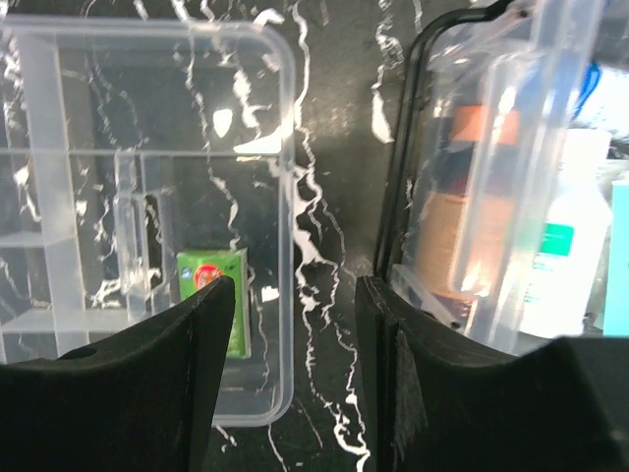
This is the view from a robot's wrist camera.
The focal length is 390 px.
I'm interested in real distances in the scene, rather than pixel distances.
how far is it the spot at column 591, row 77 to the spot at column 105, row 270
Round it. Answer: 26 cm
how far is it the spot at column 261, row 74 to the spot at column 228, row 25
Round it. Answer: 3 cm
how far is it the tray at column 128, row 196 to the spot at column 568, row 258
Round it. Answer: 23 cm
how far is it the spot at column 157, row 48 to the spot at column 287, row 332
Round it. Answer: 17 cm
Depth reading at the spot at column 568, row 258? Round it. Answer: 18 cm
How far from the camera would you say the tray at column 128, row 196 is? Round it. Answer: 21 cm
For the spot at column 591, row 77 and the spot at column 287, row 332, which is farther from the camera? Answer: the spot at column 287, row 332
